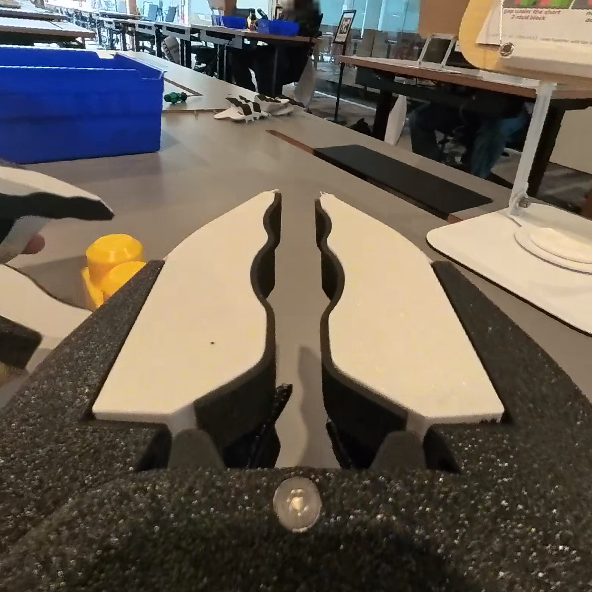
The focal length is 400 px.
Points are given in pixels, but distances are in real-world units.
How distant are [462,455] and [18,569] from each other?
2.18 inches

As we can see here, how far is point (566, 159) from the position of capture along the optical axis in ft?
10.747

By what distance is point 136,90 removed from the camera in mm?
435

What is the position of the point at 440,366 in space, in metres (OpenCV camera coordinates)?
(0.025, 0.011, 0.073)

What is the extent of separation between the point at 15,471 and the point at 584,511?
0.076m

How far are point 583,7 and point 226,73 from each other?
4.287 meters

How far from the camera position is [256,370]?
0.072m

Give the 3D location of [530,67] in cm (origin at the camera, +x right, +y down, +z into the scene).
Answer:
(20.1, -19.6, 31.1)

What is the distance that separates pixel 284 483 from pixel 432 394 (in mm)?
28

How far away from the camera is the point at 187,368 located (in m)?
0.072

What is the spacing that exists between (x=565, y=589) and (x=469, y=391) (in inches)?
1.03

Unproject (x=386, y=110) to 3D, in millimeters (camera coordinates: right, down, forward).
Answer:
(577, -1204, 2384)

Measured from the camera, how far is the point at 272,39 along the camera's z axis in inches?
112.69

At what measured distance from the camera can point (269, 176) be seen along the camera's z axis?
0.470m

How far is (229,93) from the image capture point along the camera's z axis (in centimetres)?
92.1

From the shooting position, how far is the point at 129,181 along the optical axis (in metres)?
0.416

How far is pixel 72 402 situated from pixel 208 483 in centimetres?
2.8

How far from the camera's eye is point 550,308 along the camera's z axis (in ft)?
0.960
